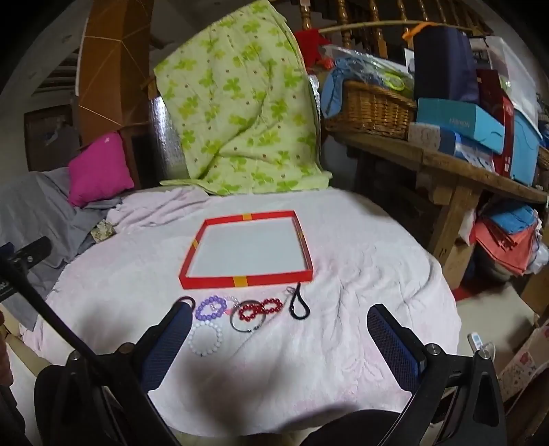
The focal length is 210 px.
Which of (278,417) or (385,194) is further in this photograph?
(385,194)

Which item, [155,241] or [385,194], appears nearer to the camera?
[155,241]

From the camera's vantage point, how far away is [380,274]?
403 millimetres

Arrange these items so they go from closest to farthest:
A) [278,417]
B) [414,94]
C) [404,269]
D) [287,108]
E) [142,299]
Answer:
1. [278,417]
2. [142,299]
3. [404,269]
4. [414,94]
5. [287,108]

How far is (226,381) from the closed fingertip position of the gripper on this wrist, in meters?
0.211

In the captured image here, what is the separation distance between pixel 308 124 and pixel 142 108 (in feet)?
3.343

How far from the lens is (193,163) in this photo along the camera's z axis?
1.006 m

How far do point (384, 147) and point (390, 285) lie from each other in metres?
0.428

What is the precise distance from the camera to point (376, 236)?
0.528 m

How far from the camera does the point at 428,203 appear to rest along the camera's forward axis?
25.64 inches

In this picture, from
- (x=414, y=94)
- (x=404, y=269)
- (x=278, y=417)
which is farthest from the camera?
(x=414, y=94)

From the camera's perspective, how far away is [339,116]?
0.713 m

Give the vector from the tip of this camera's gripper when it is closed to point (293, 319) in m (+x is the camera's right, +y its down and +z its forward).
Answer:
(0.023, 0.090, 0.197)

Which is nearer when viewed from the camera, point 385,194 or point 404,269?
point 404,269

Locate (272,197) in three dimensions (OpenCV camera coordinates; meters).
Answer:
(-0.023, -0.174, 0.815)

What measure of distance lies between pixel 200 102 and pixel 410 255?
116.8cm

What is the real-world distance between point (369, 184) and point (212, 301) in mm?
1150

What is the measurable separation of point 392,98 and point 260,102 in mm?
657

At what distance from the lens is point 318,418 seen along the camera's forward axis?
21.2 centimetres

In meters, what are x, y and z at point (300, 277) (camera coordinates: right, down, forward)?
(0.042, 0.067, 0.393)

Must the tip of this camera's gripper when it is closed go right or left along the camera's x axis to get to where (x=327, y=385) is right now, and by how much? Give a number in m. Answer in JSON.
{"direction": "right", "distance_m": 0.068}

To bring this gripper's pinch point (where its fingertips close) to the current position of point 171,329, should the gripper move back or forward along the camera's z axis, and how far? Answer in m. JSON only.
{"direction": "back", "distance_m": 0.050}

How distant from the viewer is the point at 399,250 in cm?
46.9

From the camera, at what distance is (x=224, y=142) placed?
3.216 feet

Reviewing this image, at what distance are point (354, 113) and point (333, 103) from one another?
0.088 meters

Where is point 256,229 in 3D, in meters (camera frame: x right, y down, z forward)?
(-0.061, -0.035, 0.574)

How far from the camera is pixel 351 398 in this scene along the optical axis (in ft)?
0.747
